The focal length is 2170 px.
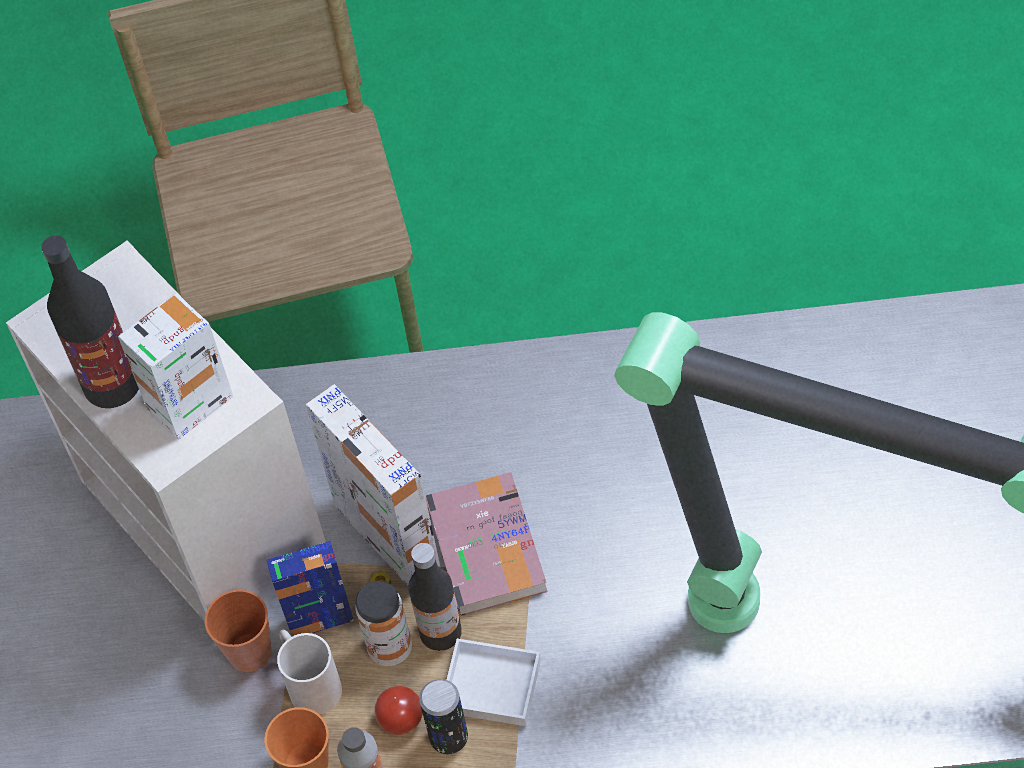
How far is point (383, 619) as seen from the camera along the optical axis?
291.0cm

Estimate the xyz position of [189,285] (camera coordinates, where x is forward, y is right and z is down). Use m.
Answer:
(4.009, -0.597, -0.182)

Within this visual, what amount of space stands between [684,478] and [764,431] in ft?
1.56

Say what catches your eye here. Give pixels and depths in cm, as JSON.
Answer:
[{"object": "tray", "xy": [494, 680], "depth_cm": 300.0}, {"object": "cup", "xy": [240, 629], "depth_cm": 305.6}]

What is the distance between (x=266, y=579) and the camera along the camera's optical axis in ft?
10.00

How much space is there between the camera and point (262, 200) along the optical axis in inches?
161.64

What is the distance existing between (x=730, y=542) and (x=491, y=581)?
37.3 cm

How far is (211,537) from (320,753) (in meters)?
0.32

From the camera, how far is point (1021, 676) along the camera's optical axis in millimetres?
2948

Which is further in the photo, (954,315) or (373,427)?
(954,315)

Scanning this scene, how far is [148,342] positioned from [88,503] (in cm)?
63.9

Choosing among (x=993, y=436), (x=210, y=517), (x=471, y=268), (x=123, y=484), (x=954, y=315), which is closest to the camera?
(x=993, y=436)

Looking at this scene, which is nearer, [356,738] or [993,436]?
[993,436]

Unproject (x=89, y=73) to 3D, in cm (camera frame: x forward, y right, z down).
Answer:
(493.4, -96.2, -70.7)

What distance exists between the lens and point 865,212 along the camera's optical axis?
4.56 metres

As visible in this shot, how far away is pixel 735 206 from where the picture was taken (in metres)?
4.59

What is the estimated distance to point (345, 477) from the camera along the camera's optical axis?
300.7 cm

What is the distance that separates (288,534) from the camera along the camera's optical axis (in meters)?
3.01
